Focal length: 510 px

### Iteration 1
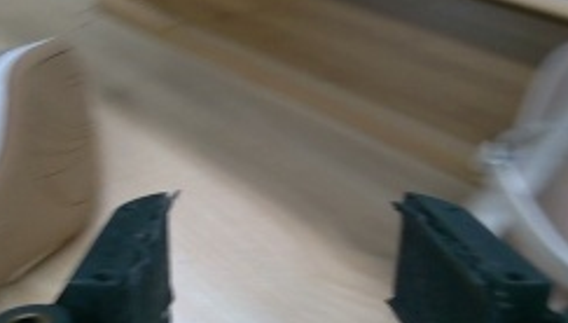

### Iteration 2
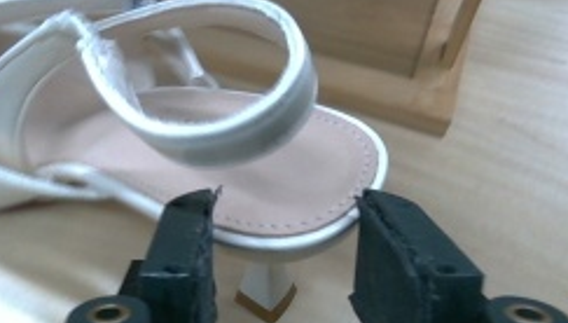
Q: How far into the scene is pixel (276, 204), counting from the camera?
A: Roughly 115mm.
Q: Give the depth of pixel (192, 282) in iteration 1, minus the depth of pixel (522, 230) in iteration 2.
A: 33mm.
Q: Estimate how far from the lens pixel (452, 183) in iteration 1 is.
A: Roughly 280mm.
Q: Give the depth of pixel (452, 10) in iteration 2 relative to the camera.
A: Roughly 272mm.
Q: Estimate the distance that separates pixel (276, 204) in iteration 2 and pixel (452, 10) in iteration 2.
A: Roughly 198mm.
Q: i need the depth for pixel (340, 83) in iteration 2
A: Roughly 227mm.
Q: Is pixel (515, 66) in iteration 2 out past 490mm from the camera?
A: Nope.
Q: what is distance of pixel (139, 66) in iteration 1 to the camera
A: Roughly 357mm.
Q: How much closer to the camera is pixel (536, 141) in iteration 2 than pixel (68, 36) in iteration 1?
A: 160mm.
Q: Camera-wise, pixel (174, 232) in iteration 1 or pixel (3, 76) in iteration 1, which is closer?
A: Pixel (3, 76) in iteration 1.
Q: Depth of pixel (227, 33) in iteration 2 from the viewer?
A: Roughly 241mm.
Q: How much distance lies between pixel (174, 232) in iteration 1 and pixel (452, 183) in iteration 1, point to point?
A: Roughly 150mm.
